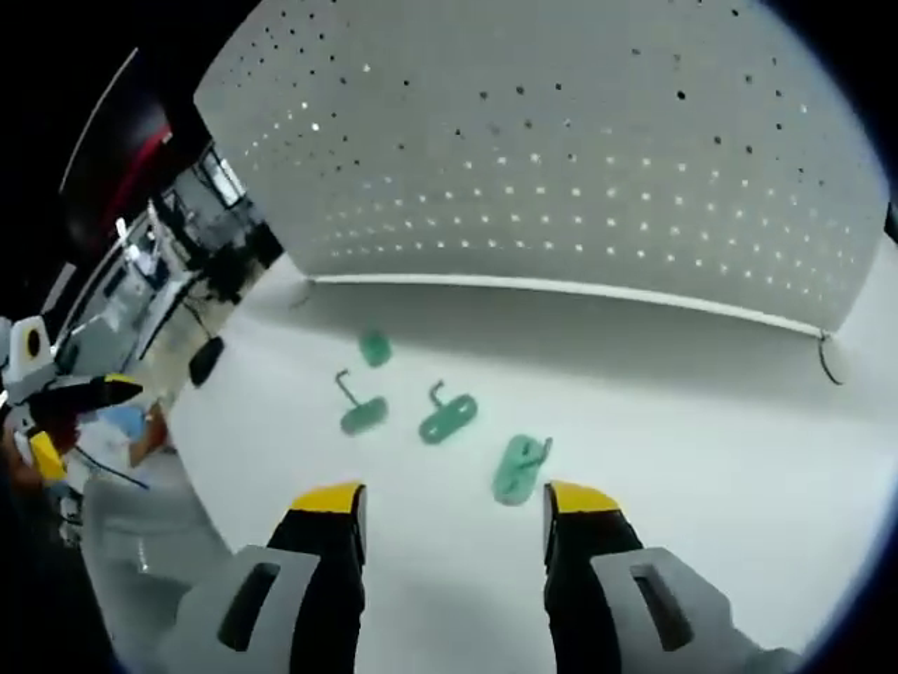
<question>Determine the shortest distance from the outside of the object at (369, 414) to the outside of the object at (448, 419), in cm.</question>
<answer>3.6</answer>
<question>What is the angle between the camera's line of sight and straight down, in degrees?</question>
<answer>44</answer>
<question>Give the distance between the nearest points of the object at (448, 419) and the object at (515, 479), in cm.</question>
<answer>3.1</answer>
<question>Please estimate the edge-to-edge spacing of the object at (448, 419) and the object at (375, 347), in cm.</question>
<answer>6.2</answer>
